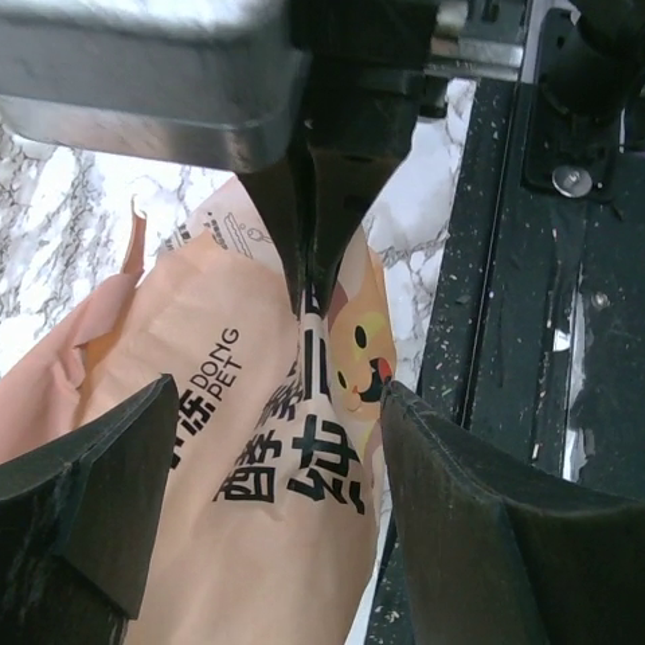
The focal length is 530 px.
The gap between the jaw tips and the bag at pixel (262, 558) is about 4.5cm.
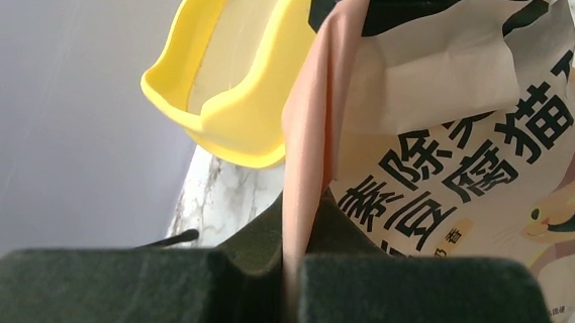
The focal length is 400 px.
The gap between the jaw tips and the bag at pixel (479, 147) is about 7.5cm.
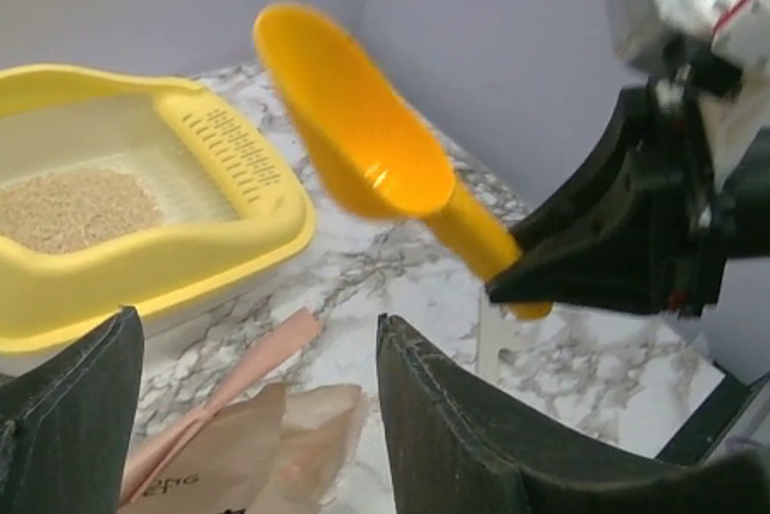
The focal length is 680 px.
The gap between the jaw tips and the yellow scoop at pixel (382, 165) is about 17.2cm.
